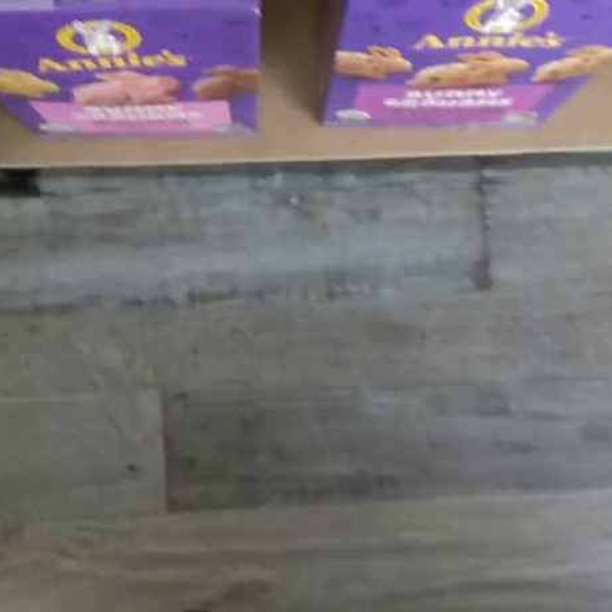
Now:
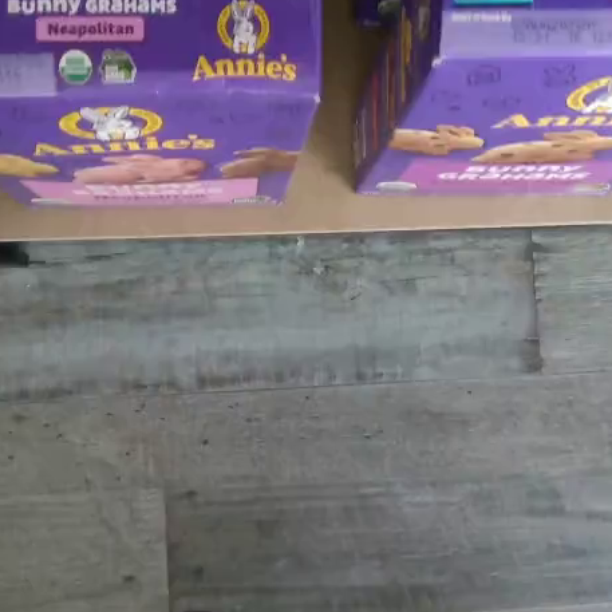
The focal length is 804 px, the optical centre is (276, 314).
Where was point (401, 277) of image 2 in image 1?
[367, 207]
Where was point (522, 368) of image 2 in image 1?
[473, 288]
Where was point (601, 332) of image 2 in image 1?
[545, 255]
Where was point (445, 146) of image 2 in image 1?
[380, 69]
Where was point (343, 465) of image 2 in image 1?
[316, 371]
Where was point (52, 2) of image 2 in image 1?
out of view
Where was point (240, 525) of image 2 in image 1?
[225, 422]
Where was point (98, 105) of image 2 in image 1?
[86, 18]
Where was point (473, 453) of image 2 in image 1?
[430, 361]
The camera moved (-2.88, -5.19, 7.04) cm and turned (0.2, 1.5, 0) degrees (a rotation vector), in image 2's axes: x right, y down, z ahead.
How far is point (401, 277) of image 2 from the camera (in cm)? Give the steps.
In image 1: (367, 207)
Lens distortion: small
Without the rotation = (367, 207) rotated by (-0.2, -1.5, 0) degrees = (346, 210)
Disparity in y = 210 - 277 = -67 px
Pixels from centre = 210 - 314 = -104 px
Depth = (focal length · move down - pixels from centre · move ahead) / disparity = (804 · (-5.19) - (-104) · 7.04) / (-67) = (-4172.76 - (-732.16)) / (-67) = -3440.6 / (-67) = 51.4 cm
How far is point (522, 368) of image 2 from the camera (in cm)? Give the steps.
In image 1: (473, 288)
Lens distortion: small
Without the rotation = (473, 288) rotated by (-0.2, -1.5, 0) degrees = (451, 291)
Disparity in y = 291 - 368 = -77 px
Pixels from centre = 291 - 314 = -23 px
Depth = (focal length · move down - pixels from centre · move ahead) / disparity = (804 · (-5.19) - (-23) · 7.04) / (-77) = (-4172.76 - (-161.92)) / (-77) = -4010.84 / (-77) = 52.1 cm
